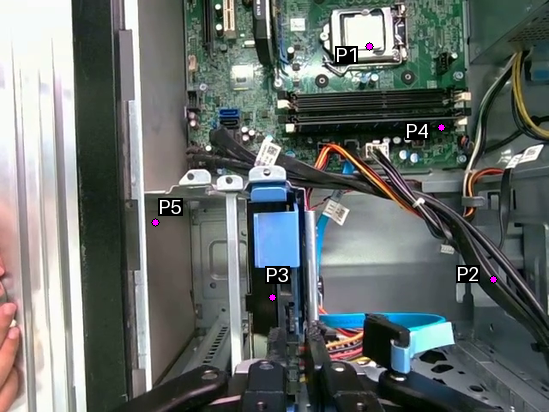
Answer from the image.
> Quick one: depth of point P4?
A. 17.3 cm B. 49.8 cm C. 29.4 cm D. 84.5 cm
C. 29.4 cm
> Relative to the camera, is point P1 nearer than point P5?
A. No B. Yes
A. No
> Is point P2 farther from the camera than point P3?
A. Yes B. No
A. Yes
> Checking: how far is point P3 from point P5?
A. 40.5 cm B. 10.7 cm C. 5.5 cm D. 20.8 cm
B. 10.7 cm
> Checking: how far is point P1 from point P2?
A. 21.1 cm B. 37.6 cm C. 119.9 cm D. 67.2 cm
A. 21.1 cm
